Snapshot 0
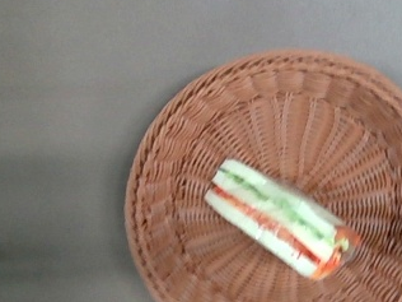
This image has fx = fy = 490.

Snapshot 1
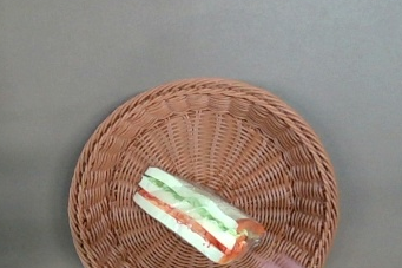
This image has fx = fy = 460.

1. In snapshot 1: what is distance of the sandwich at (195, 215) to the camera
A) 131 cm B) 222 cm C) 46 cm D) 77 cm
C) 46 cm
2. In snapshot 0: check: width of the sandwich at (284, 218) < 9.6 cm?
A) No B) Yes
B) Yes
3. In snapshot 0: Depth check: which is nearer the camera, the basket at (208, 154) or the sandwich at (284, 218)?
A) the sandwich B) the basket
A) the sandwich
